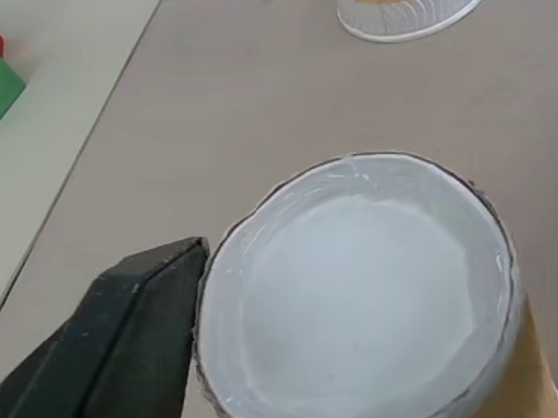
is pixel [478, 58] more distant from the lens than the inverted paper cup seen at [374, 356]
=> yes
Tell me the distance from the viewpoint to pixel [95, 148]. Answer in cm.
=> 30.2 cm
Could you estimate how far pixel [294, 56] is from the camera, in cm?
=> 28.4 cm
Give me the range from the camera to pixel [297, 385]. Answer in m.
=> 0.083 m
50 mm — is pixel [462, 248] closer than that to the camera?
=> no
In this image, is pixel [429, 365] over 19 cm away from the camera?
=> no
